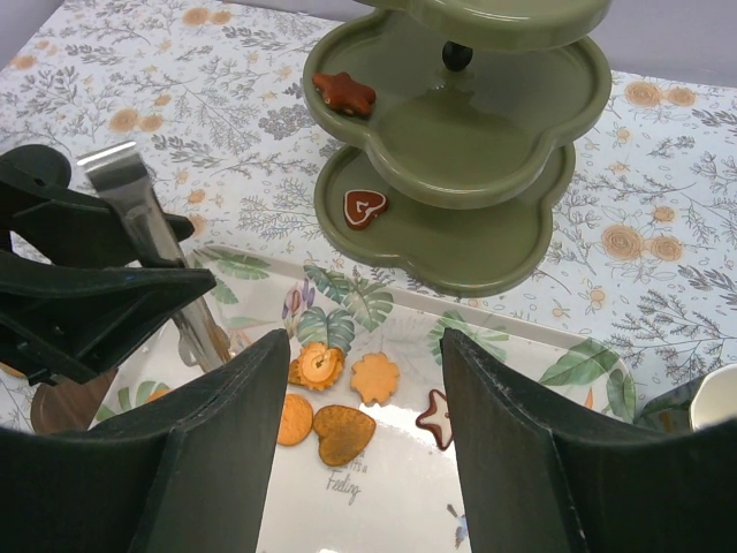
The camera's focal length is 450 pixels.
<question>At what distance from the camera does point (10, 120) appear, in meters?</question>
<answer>0.606</answer>
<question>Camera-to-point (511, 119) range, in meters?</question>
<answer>0.349</answer>
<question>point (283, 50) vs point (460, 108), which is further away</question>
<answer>point (283, 50)</answer>
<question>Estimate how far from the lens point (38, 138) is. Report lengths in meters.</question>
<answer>0.586</answer>
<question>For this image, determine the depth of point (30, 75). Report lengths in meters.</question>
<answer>0.639</answer>
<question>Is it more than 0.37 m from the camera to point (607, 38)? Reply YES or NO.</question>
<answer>YES.</answer>
